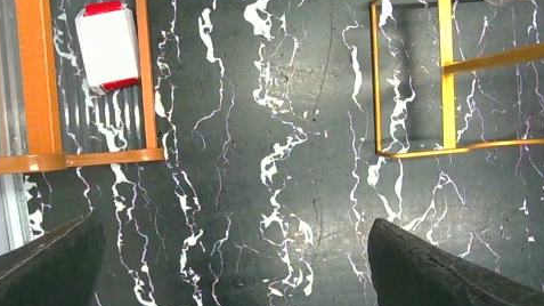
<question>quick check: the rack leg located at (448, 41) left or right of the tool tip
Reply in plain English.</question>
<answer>To line up with the rack leg located at (448, 41), the gripper must shift right.</answer>
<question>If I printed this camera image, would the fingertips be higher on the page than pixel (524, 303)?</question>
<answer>Yes.</answer>
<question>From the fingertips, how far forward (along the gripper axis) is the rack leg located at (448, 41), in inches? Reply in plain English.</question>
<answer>The approach depth from the fingertips to the rack leg located at (448, 41) is about 10.3 in.</answer>
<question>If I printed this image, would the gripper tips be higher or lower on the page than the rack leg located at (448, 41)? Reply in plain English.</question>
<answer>The gripper tips are lower in the image.</answer>
